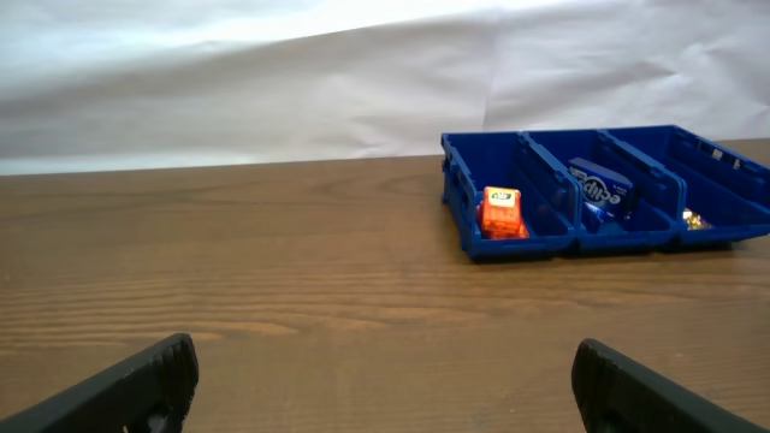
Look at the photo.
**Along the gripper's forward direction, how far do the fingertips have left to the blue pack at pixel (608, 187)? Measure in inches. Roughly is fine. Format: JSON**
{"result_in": 13}

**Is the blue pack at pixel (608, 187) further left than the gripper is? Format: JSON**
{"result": false}

